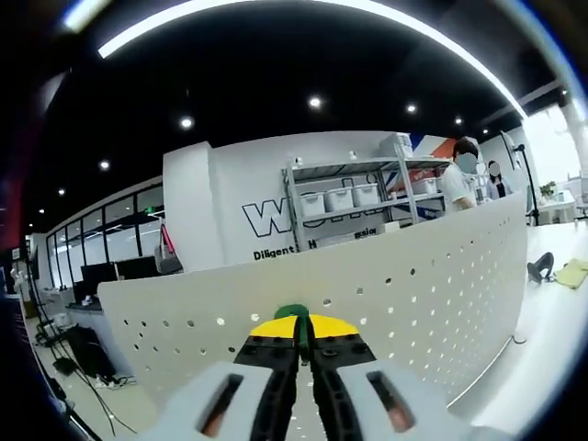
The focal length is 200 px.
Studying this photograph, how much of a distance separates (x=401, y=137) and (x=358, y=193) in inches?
50.77

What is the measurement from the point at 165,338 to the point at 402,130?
420.5 centimetres

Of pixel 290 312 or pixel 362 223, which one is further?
pixel 362 223

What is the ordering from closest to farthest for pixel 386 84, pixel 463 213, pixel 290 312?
1. pixel 290 312
2. pixel 463 213
3. pixel 386 84

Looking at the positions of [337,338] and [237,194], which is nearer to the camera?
[337,338]

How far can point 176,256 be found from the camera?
6.593 feet

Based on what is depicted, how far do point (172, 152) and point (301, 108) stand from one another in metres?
2.019

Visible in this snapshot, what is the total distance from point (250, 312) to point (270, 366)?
0.074m

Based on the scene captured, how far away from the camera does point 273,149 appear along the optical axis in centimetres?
265.1

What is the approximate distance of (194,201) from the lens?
7.055ft

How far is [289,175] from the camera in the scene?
195.9 centimetres

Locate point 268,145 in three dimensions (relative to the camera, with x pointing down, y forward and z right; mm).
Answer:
(-1153, 2648, -445)

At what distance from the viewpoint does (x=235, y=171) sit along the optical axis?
2543 millimetres

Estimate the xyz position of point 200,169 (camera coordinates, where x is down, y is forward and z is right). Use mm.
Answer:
(-708, 2196, -1263)

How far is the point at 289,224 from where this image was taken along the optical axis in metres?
2.595

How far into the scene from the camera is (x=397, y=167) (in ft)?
8.939

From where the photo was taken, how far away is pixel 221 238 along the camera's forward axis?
2324 mm

